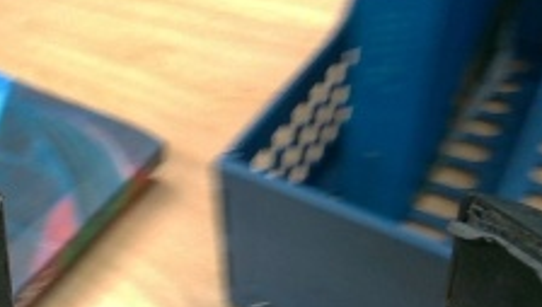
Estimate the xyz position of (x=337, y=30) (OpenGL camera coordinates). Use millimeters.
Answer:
(27, 51, -231)

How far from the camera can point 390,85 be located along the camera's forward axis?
20.8 centimetres

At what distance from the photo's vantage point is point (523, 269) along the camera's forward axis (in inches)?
3.10

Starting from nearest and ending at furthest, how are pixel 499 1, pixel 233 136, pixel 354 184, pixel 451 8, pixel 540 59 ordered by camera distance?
pixel 451 8 < pixel 354 184 < pixel 499 1 < pixel 233 136 < pixel 540 59

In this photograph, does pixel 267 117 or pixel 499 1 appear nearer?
pixel 267 117

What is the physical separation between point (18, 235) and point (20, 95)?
4.23 inches

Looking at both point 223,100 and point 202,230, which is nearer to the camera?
point 202,230

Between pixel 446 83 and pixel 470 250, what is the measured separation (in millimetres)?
158

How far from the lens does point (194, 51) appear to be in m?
0.397

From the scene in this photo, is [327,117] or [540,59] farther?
[540,59]

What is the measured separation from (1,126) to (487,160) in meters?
0.268

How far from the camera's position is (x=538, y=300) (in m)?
0.077

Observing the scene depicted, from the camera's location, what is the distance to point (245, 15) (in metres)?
0.435

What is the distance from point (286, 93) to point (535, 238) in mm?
133

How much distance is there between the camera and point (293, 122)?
222 mm

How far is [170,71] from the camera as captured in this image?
0.377 m

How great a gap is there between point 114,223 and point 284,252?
120 mm

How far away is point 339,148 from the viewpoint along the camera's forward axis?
0.948 ft

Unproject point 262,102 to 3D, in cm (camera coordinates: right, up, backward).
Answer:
(-0.7, 3.3, -34.9)

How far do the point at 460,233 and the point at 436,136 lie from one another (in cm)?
17.5

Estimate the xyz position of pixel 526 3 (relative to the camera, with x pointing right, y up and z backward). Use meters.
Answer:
(0.151, 0.090, -0.351)

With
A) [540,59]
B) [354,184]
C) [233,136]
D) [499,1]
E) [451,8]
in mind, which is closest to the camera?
[451,8]

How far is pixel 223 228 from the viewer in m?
0.199
